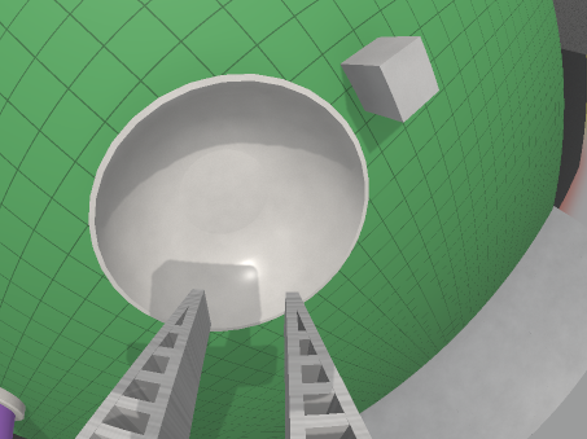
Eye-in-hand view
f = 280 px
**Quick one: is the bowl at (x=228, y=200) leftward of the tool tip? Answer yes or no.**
Yes.

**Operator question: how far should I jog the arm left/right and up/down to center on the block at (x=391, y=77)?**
Right: 7.7 cm; up: 7.6 cm.

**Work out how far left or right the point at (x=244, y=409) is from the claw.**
Left: 3.6 cm.

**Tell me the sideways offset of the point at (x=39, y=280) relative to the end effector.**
Left: 17.4 cm.

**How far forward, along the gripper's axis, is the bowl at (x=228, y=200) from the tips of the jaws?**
10.4 cm.

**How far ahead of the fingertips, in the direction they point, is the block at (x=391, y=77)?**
9.7 cm.

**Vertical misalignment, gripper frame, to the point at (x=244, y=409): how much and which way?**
Down: 37.0 cm.

